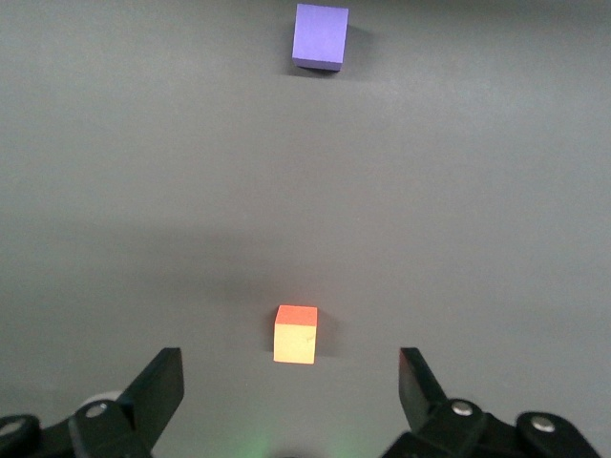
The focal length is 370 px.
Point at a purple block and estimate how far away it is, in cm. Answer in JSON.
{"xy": [321, 26], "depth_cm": 43.8}
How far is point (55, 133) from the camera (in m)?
0.54
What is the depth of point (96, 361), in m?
0.63
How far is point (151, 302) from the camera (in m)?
0.60
